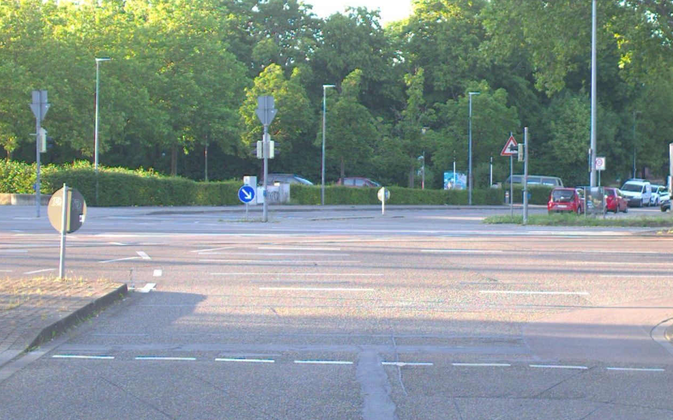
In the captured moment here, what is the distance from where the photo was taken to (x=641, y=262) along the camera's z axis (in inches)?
1237

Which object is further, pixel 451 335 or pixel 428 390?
pixel 451 335

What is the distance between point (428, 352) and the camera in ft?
55.7

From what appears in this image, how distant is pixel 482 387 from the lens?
47.7ft

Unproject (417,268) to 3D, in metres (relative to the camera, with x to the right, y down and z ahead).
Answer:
(1.31, 0.94, 29.63)

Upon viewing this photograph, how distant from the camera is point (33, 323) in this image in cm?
1781

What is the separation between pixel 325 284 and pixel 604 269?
19.6 feet

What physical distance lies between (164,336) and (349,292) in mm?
6974

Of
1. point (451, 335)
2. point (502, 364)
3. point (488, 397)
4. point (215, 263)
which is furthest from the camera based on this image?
point (215, 263)

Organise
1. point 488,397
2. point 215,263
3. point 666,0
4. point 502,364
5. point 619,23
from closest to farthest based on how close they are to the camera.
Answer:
1. point 488,397
2. point 502,364
3. point 215,263
4. point 619,23
5. point 666,0

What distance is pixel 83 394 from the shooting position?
13.5 meters

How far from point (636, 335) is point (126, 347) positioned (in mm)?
5778

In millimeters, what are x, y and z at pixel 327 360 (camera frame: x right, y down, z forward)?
(-78, 1323, 16300)

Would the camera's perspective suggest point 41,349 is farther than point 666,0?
No

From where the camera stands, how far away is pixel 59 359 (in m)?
15.8

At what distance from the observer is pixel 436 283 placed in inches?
1055

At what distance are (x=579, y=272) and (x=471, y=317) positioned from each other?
819 centimetres

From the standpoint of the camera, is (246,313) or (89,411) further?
(246,313)

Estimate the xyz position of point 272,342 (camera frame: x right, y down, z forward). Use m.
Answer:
(-0.61, 1.26, 17.59)

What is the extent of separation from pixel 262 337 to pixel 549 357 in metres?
2.99

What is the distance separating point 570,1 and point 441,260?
3577 centimetres

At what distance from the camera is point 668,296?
2488cm

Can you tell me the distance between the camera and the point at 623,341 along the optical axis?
18737mm
